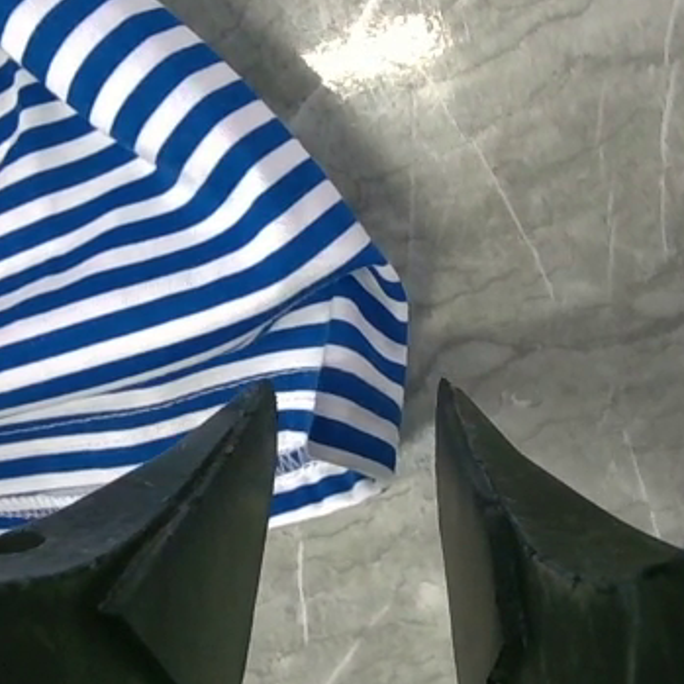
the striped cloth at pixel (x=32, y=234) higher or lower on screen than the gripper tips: Higher
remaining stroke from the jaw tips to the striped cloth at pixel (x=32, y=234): 0.041 meters
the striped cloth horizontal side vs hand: Left
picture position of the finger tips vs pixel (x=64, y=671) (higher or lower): Higher
